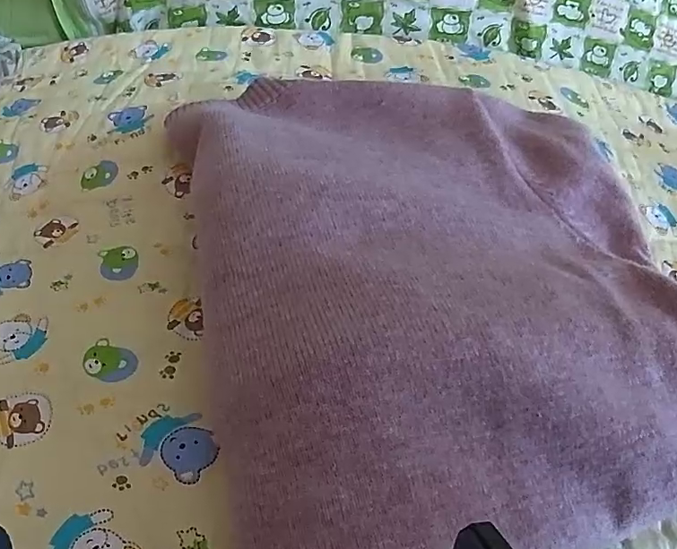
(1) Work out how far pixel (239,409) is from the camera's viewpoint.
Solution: 0.184 metres
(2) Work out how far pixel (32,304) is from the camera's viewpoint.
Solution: 0.268 metres
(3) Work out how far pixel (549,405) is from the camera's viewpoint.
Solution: 0.182 metres
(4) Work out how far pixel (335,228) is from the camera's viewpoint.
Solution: 0.239 metres
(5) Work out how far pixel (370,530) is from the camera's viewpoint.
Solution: 0.157 metres
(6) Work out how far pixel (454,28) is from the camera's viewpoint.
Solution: 0.492 metres
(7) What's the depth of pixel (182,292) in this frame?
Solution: 0.286 metres
